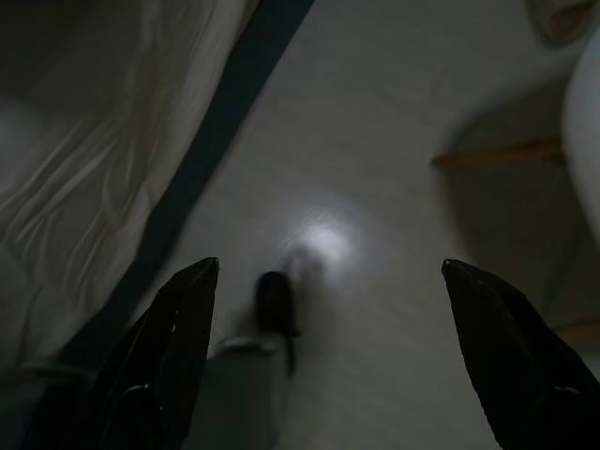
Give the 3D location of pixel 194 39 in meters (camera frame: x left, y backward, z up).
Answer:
(0.117, -0.415, 0.203)

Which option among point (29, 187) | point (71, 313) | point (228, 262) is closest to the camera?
point (29, 187)

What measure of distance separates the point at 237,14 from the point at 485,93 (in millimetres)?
628

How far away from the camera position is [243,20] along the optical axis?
469 mm

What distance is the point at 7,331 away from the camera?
37.7 centimetres

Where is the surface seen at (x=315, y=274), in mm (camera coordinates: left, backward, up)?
(-27, -681, -92)

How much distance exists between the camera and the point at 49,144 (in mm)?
318

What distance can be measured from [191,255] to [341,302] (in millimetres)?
281

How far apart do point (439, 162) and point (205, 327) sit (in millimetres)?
736

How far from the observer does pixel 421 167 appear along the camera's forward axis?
2.430 ft

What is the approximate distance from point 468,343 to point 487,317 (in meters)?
0.01

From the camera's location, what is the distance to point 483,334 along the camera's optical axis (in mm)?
88

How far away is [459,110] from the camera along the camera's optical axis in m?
0.82

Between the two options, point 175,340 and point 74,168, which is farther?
point 74,168

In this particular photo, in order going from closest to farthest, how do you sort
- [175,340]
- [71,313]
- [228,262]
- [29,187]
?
1. [175,340]
2. [29,187]
3. [71,313]
4. [228,262]

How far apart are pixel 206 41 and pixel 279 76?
0.35 metres

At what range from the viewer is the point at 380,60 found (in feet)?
2.69

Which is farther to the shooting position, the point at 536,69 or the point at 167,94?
the point at 536,69

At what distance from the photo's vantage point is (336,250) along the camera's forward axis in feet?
2.25

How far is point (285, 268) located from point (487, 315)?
1.977ft

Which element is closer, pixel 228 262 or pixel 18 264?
pixel 18 264

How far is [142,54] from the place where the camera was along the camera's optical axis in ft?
1.18

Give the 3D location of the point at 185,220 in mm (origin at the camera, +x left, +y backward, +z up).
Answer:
(210, -687, 4)
